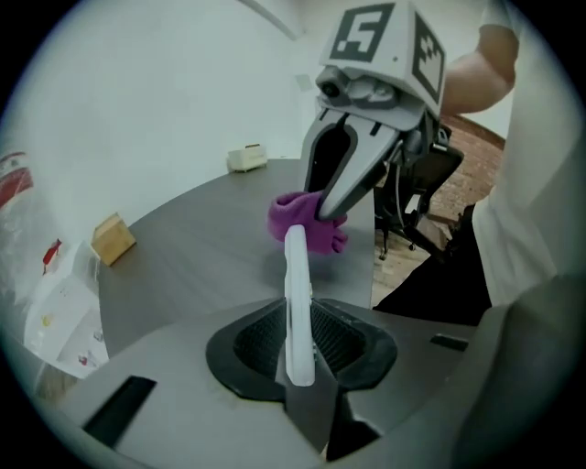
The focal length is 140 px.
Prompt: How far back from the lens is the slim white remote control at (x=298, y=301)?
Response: The camera is separated from the slim white remote control at (x=298, y=301) by 10.0 centimeters.

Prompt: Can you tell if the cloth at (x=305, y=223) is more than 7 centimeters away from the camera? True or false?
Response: True.

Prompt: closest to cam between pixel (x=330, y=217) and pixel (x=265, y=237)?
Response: Comparing how far pixel (x=330, y=217) and pixel (x=265, y=237) are from the camera, the nearer is pixel (x=330, y=217).

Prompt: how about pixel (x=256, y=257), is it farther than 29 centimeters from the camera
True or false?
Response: False.

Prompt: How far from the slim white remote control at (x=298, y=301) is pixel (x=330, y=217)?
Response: From pixel (x=330, y=217) to the slim white remote control at (x=298, y=301) it is 7.8 centimeters.

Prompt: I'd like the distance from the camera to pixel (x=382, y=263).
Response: From the viewpoint of this photo, pixel (x=382, y=263) is 103.5 centimeters away.

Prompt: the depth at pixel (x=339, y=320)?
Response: The z-distance from the camera to pixel (x=339, y=320) is 6.9 centimeters.

